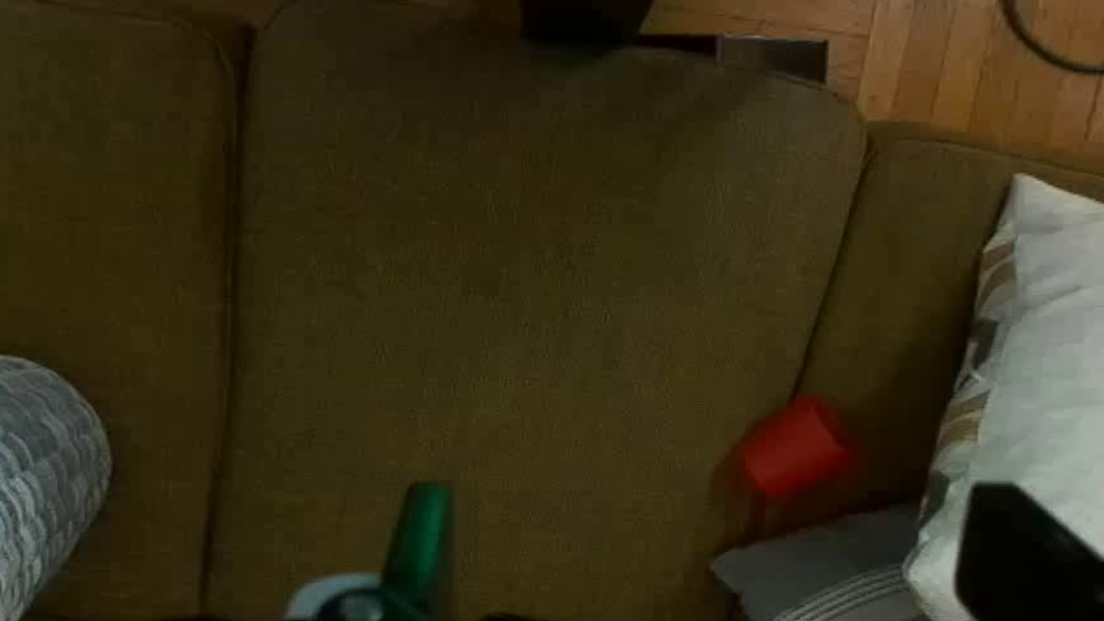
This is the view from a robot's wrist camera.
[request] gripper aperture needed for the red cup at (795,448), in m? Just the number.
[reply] 0.089
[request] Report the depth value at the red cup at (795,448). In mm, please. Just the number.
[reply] 832
